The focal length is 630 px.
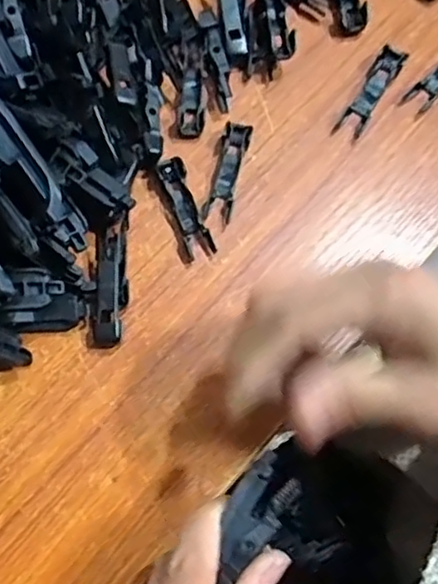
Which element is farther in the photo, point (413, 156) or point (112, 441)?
point (413, 156)

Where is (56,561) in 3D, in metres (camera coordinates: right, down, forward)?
(-0.072, 0.120, 0.262)

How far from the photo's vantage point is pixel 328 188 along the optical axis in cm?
34.5

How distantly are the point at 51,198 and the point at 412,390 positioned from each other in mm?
163

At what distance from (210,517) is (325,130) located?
21.9 cm

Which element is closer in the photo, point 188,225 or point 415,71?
point 188,225

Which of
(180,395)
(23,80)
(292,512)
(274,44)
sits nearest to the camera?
(23,80)

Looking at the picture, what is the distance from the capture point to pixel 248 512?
0.746 feet

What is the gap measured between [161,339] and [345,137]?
0.145 metres

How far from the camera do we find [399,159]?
1.155ft

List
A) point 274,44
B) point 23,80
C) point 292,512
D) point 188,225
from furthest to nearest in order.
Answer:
point 292,512 > point 274,44 > point 188,225 > point 23,80

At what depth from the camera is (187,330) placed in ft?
1.012

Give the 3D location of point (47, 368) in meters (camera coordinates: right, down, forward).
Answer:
(-0.083, 0.037, 0.295)

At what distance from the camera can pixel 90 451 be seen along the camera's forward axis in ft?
0.925

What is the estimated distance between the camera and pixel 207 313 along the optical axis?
0.313m

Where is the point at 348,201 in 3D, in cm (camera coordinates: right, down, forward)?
(6.4, -4.4, 34.4)

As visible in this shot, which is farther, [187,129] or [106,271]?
[187,129]

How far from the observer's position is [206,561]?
0.681 feet

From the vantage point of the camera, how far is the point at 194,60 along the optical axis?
364 millimetres

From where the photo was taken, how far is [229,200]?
0.332 meters

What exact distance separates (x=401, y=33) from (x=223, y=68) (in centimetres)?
10.1

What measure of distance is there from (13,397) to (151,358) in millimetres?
69

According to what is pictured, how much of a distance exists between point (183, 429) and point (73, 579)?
0.084m
